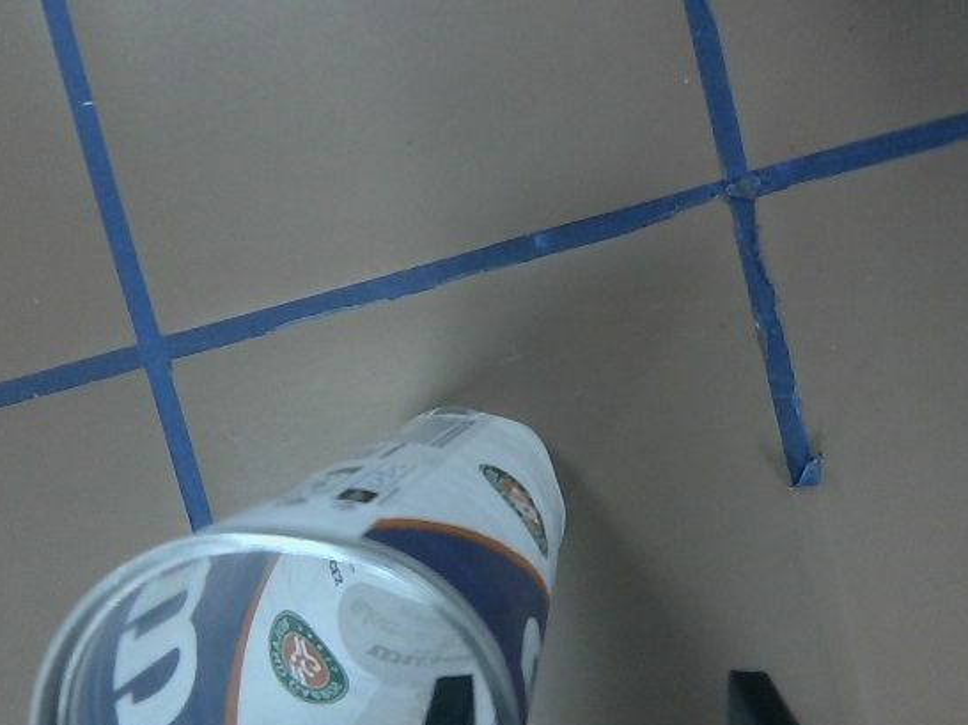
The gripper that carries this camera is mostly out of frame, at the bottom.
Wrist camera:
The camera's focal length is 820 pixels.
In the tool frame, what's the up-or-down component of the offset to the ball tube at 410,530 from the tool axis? 3.3 cm up.
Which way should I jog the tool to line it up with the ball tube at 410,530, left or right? Left.
